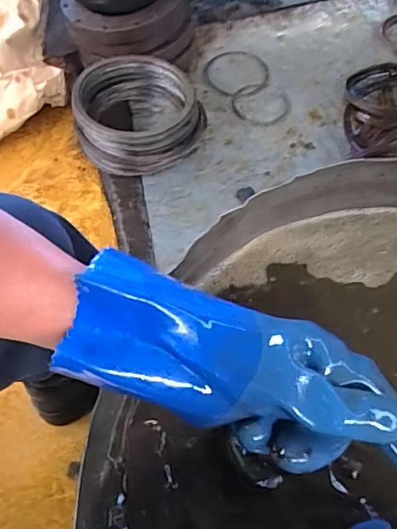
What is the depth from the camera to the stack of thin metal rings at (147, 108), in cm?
94.9
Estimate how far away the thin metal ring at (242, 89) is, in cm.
109.2
